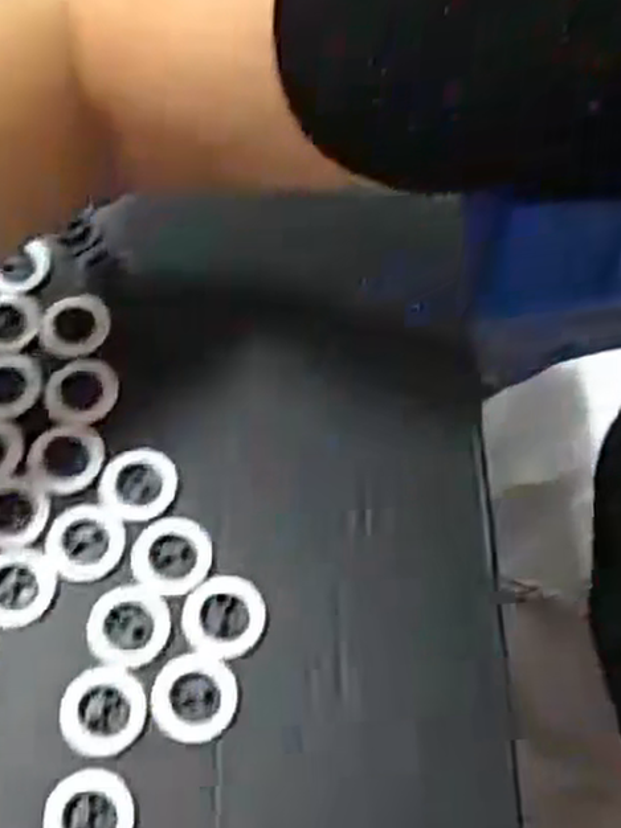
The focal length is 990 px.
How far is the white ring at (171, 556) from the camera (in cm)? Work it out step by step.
Endpoints: (129, 556), (214, 556)
Physical span ~ 3.0 cm
Span in pixels = 214 - 129 = 85 px
Distance = focal length * physical span / span in pixels = 990 * 3.0 / 85 = 34.9 cm
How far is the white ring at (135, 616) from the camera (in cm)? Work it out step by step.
Endpoints: (86, 627), (172, 627)
Physical span ~ 3.0 cm
Span in pixels = 172 - 86 = 86 px
Distance = focal length * physical span / span in pixels = 990 * 3.0 / 86 = 34.5 cm
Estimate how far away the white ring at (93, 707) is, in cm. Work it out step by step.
Endpoints: (103, 666), (103, 757)
Physical span ~ 3.1 cm
Span in pixels = 757 - 666 = 91 px
Distance = focal length * physical span / span in pixels = 990 * 3.1 / 91 = 33.7 cm
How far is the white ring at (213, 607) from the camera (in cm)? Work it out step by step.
Endpoints: (181, 617), (267, 617)
Physical span ~ 3.0 cm
Span in pixels = 267 - 181 = 86 px
Distance = focal length * physical span / span in pixels = 990 * 3.0 / 86 = 34.5 cm
